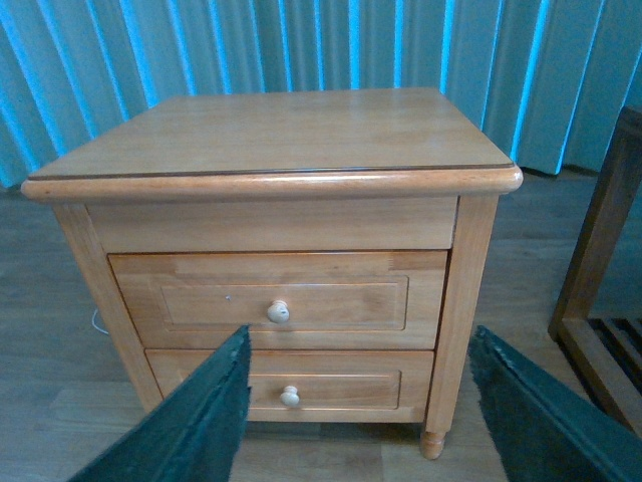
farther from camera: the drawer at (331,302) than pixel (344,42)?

No.

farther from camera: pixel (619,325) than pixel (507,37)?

No.

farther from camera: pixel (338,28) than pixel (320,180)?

Yes.

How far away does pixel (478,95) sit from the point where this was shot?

1.41 m.

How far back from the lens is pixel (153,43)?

1.32 m.

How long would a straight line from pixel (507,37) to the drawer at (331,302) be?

1.30 m.

